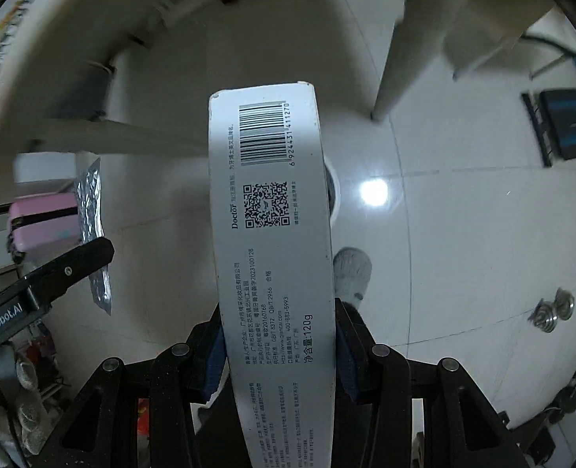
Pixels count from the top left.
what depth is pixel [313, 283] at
Roughly 87 mm from the viewpoint.
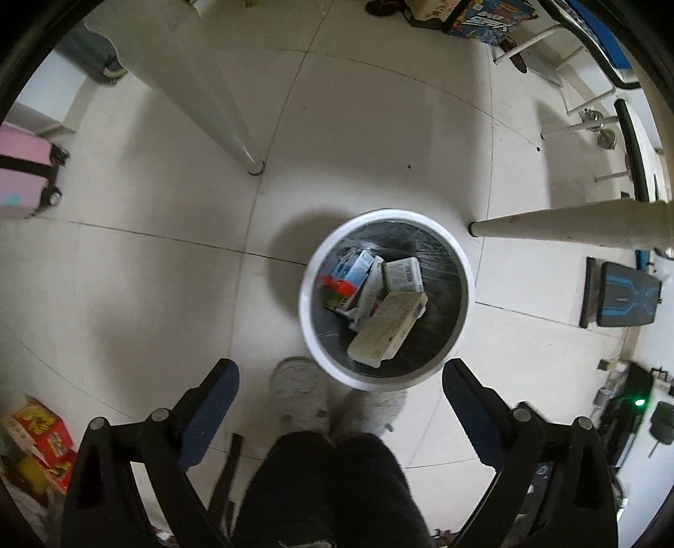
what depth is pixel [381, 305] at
Roughly 452 mm from the viewpoint.
